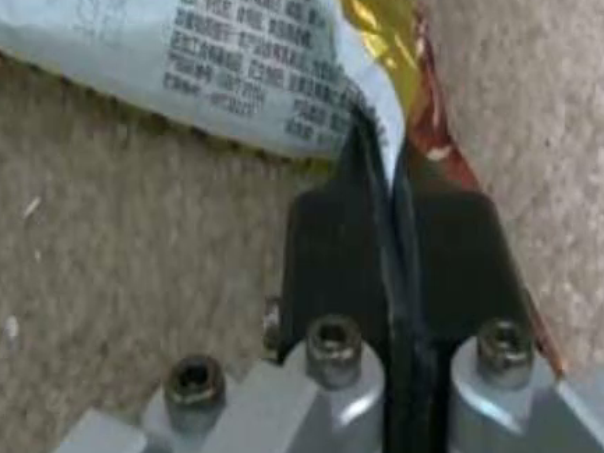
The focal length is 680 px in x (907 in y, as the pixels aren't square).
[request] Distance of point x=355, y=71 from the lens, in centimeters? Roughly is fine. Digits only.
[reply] 13
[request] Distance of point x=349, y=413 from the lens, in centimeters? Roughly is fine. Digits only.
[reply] 9
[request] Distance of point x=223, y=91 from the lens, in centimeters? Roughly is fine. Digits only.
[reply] 13
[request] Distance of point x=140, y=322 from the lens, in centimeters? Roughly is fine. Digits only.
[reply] 12
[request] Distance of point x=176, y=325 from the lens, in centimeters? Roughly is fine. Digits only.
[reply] 12
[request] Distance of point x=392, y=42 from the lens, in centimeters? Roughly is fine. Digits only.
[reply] 14
